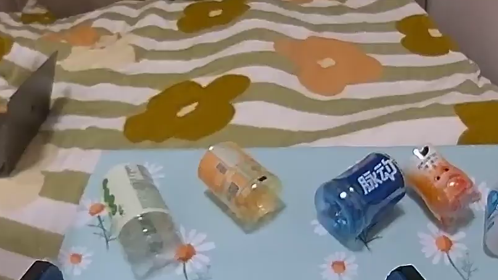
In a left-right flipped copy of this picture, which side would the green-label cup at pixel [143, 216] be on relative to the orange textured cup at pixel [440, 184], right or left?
right
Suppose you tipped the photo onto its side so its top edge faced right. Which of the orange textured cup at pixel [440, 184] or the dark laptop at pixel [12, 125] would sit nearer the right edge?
the dark laptop
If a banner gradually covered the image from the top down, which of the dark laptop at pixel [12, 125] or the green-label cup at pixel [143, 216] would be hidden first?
the dark laptop
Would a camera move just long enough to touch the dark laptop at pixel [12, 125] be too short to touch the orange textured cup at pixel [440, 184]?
no
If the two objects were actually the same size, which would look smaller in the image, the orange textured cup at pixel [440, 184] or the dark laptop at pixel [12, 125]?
the dark laptop
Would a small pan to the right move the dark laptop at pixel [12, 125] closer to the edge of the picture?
yes
